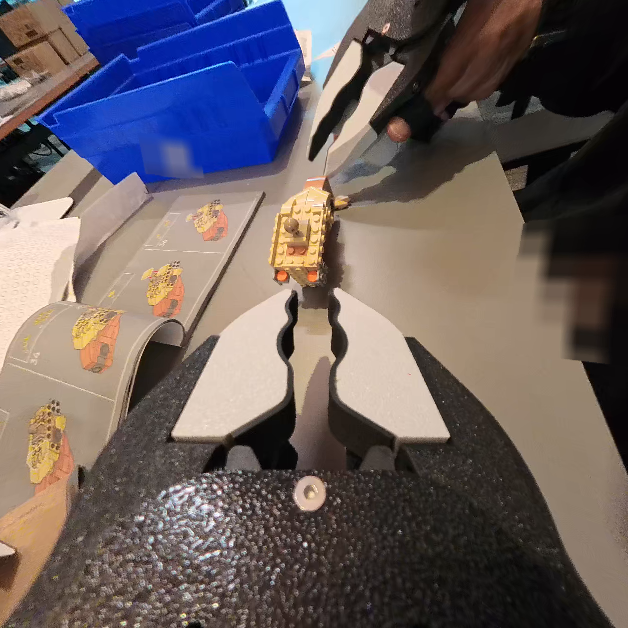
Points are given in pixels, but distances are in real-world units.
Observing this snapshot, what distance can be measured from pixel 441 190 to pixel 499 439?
0.239 m

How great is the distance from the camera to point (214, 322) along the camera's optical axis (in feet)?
0.733

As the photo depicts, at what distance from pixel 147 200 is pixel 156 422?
1.322 ft

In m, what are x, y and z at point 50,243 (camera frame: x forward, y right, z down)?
(0.306, -0.306, -0.081)

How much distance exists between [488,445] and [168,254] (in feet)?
1.023

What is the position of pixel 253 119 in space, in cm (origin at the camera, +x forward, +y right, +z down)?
(28.9, -6.6, -21.3)

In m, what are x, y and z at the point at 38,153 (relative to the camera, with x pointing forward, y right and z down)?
(2.741, -2.867, -1.672)

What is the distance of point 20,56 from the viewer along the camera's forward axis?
1.669 m

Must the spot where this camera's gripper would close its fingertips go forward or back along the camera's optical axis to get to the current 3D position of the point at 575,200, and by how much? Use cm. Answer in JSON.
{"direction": "forward", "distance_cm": 5.7}

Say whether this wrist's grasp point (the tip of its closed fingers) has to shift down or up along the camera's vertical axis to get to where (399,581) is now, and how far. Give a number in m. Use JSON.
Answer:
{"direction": "down", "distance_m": 0.051}

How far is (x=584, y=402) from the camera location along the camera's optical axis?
136 millimetres

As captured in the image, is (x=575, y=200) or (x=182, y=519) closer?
(x=182, y=519)

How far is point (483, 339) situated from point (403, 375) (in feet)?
0.383

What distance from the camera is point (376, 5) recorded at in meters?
0.203

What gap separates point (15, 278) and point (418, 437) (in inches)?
15.69

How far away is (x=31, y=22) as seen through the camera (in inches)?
64.65

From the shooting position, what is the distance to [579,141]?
36.0 cm

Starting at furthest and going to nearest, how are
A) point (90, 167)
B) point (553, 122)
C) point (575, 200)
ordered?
point (90, 167) → point (553, 122) → point (575, 200)

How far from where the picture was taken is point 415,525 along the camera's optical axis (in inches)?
1.78

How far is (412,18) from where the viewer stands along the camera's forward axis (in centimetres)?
18.2

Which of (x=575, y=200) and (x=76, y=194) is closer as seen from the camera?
(x=575, y=200)

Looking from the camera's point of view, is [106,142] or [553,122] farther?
[553,122]

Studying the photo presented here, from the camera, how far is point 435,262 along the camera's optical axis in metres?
0.202

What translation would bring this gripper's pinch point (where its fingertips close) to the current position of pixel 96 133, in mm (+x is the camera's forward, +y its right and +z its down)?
(183, -268, -213)

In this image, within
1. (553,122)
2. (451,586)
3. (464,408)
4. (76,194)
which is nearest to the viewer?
(451,586)

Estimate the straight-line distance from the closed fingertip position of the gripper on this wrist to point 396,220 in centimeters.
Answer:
13.9

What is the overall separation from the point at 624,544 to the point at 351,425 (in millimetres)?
141
